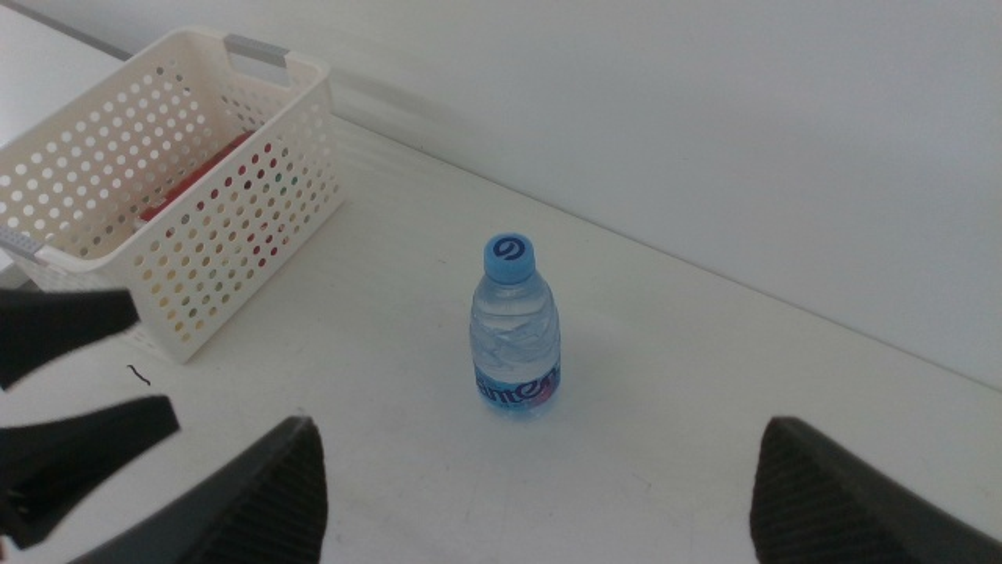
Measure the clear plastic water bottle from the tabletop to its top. Around 17.4 centimeters.
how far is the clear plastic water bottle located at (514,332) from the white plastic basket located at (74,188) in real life Around 43.4 centimeters.
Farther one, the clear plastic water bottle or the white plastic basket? The white plastic basket.
